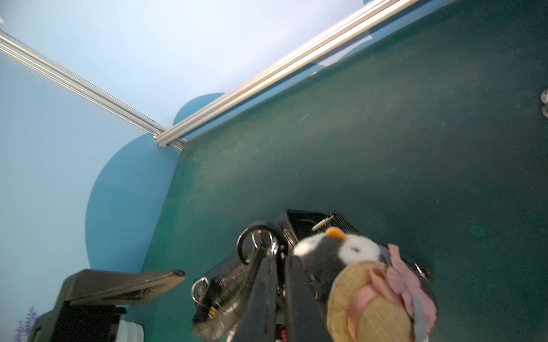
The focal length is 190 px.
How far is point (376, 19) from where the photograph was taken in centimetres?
37.9

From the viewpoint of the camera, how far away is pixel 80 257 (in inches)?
20.43

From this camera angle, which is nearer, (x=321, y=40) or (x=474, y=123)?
(x=474, y=123)

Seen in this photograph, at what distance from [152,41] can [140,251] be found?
0.594m

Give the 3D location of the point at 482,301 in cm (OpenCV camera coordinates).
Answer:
(21.8, 13.5, 20.0)

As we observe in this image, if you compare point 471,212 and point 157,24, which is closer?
point 471,212

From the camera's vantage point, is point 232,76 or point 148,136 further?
point 148,136

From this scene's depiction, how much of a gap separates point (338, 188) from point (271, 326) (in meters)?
0.306

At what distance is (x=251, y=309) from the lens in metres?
0.068

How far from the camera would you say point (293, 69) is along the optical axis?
487 mm

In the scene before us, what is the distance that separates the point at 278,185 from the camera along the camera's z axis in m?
0.427

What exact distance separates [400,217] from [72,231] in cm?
77.6

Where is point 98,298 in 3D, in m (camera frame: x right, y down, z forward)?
(-0.140, 0.100, 0.153)

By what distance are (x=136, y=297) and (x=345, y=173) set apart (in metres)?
0.323

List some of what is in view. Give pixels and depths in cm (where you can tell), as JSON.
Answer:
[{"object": "bag", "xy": [226, 285]}, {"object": "table", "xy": [386, 148], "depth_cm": 32.5}]

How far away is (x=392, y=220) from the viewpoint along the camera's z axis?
0.902 feet

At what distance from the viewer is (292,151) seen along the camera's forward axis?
0.448 m

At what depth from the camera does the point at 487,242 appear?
0.215 metres
